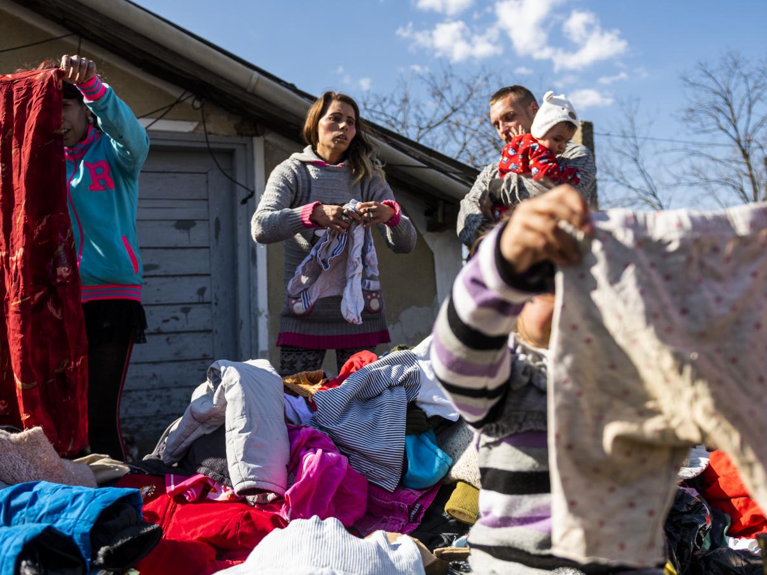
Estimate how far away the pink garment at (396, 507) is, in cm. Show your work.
Endpoints: (353, 529), (440, 485)
Physical span ≈ 37.4 cm
Span in the image = √((440 - 353)² + (529 - 485)²) = 97 px
Focal length ≈ 770 px
Depth = focal length × physical span / span in the image = 770 × 37.4 / 97 = 296.9 cm
